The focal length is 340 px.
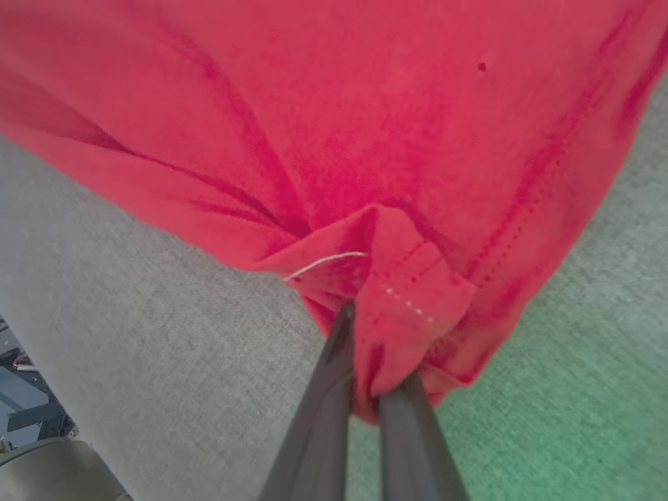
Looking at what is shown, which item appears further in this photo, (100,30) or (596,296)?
(100,30)

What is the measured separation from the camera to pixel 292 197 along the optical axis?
0.378ft

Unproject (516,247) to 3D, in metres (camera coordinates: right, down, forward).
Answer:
(0.050, -0.001, 0.092)

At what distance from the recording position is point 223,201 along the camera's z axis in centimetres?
12.2

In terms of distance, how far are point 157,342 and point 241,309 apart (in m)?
0.04

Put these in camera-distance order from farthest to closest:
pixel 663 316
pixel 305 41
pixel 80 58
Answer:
pixel 80 58 > pixel 305 41 > pixel 663 316

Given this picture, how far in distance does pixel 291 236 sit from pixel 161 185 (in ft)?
0.18

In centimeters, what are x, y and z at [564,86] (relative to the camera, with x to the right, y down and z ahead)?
(6.2, -4.4, 8.7)

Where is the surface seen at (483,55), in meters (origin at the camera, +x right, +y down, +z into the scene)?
(0.042, -0.055, 0.093)

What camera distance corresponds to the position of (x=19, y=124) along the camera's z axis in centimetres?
15.3

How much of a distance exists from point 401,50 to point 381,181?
0.04 m

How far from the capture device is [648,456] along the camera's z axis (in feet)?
0.28

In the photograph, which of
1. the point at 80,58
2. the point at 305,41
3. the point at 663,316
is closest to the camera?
the point at 663,316

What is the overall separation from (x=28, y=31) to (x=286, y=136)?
13.2cm

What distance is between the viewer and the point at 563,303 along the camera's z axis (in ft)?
0.30

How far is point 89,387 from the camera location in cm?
15.9

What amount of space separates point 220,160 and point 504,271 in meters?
0.10

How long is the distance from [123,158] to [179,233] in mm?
38

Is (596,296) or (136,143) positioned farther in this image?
(136,143)

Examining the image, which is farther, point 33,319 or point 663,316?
point 33,319

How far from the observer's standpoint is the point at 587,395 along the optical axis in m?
0.09

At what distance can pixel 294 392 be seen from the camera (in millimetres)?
121

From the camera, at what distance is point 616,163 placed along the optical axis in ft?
0.28
